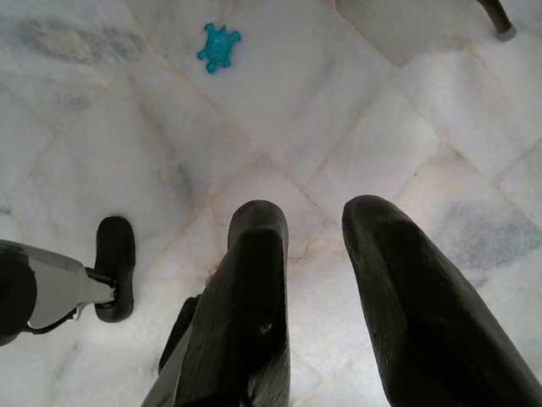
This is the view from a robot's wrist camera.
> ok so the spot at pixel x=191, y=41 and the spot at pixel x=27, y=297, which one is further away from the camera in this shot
spot at pixel x=191, y=41
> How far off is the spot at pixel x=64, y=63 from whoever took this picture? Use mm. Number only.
664
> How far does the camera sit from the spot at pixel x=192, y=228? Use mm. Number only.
649
